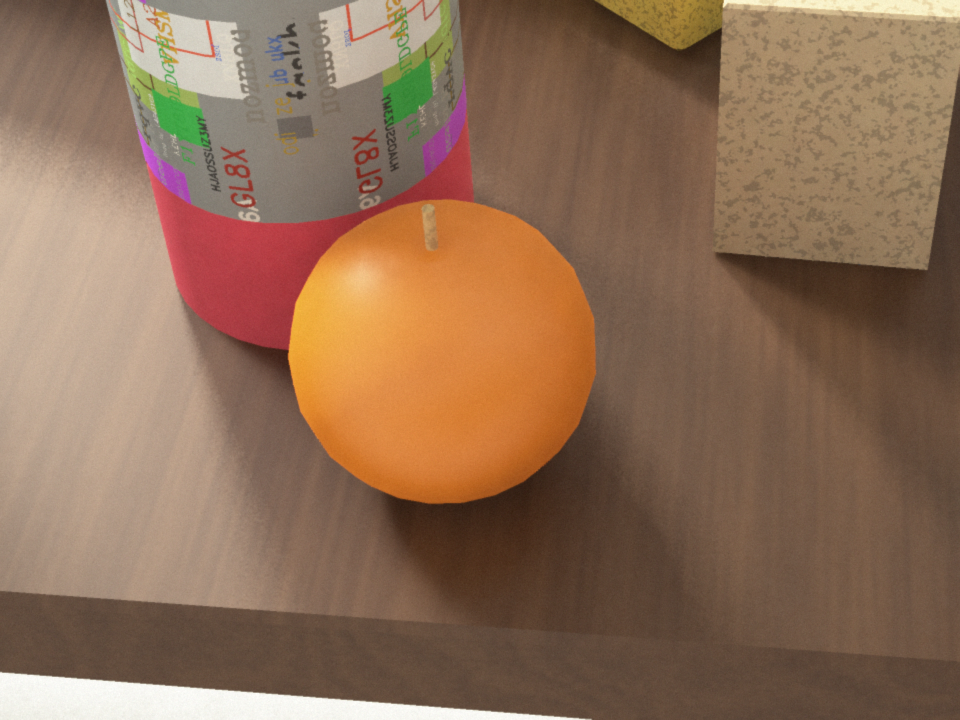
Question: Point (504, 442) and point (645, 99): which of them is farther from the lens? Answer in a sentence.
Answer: Point (645, 99) is further.

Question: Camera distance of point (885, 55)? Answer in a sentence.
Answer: That's 398mm.

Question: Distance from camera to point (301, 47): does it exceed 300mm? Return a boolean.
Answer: true

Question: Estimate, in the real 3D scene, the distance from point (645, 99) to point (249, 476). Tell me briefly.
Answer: Best guess: 158mm.

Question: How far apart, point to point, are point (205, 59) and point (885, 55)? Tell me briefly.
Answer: ~145mm

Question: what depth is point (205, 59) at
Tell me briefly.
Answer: Maybe 376mm.

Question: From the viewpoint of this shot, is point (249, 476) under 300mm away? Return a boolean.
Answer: false

